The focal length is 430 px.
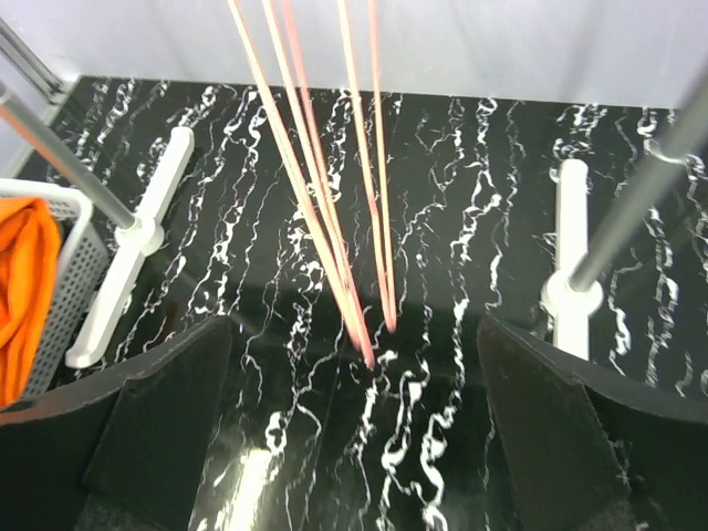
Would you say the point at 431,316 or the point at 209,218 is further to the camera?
the point at 209,218

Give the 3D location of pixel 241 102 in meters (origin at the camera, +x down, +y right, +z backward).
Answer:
(-0.275, -0.191, -0.706)

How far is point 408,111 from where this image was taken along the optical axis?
25.84 inches

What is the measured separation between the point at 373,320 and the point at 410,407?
109 millimetres

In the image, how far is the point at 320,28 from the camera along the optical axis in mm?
603

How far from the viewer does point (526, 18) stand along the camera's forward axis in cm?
53.0

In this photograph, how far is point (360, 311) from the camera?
0.523 metres

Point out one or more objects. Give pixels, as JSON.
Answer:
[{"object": "hangers", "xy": [315, 188]}]

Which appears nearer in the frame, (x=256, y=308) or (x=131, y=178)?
(x=256, y=308)

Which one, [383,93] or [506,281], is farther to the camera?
[383,93]

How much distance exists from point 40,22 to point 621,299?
94.7cm

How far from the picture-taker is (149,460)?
9.2 cm

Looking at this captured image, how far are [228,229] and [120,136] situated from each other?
0.942ft

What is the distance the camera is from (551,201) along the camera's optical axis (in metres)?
0.560

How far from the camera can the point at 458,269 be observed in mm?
533

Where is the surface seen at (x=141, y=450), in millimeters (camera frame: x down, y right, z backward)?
(37, -44, -88)

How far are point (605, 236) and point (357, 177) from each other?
338mm

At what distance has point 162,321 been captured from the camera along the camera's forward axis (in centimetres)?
54.8
